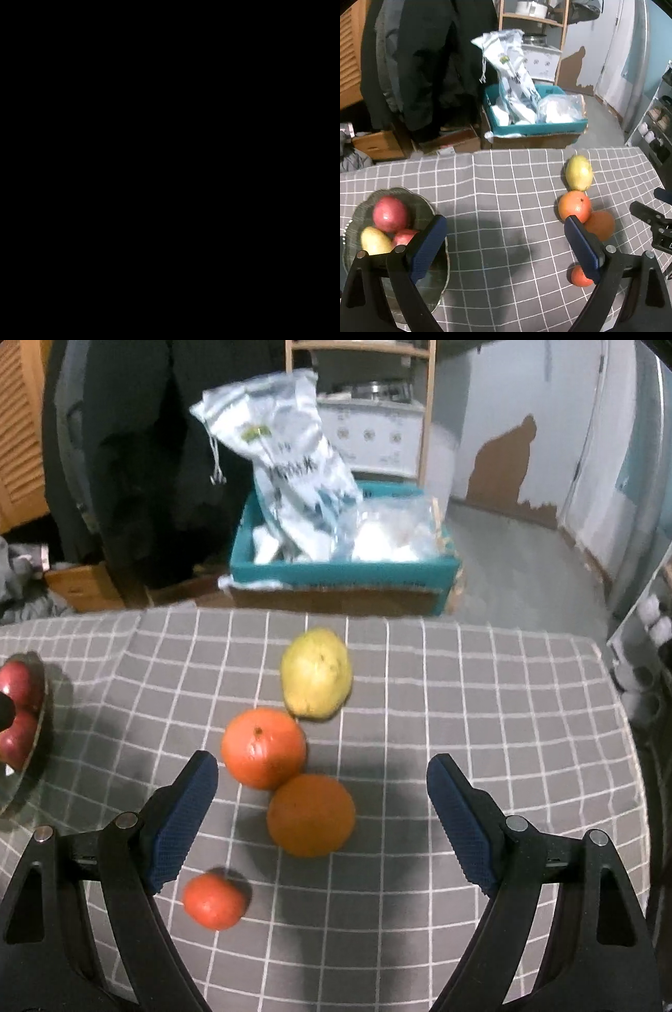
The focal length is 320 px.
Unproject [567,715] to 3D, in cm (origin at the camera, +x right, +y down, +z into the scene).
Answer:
(25.2, 4.3, 27.8)

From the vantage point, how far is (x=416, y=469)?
565mm

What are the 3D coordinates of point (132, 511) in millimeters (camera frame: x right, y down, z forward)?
(-366, -301, 436)

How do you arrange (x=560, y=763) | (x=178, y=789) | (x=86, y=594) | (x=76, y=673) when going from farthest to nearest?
(x=86, y=594), (x=76, y=673), (x=560, y=763), (x=178, y=789)

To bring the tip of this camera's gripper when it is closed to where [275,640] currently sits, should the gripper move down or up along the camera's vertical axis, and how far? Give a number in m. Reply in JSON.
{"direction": "up", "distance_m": 0.072}

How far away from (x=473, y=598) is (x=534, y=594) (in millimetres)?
286

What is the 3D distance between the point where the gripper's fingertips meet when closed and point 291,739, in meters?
0.105

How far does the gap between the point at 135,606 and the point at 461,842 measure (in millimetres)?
1014

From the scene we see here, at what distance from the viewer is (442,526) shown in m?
0.406

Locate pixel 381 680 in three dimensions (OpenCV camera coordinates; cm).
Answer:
(4.4, 0.4, 30.5)

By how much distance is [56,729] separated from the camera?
0.846 ft

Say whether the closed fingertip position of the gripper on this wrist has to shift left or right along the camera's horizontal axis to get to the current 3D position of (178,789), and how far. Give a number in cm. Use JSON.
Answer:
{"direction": "left", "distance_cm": 4.2}

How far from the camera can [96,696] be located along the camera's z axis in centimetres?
26.7

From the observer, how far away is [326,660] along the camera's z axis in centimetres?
24.8

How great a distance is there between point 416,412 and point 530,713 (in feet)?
1.897

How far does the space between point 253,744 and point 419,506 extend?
38.6 centimetres

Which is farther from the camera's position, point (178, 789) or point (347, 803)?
point (347, 803)

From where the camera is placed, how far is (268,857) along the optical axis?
0.218 metres

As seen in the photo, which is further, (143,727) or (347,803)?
(143,727)

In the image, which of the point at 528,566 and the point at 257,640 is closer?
the point at 257,640

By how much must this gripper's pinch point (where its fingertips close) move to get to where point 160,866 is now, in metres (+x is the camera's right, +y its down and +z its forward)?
(-0.037, 0.011, -0.070)

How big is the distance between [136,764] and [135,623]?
0.168 m

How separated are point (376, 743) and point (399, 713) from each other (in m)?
0.036

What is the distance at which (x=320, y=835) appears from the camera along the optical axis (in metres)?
0.190

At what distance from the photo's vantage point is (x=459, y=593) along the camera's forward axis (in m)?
0.492

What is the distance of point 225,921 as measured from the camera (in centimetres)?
15.6

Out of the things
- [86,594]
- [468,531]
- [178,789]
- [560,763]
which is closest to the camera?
[178,789]
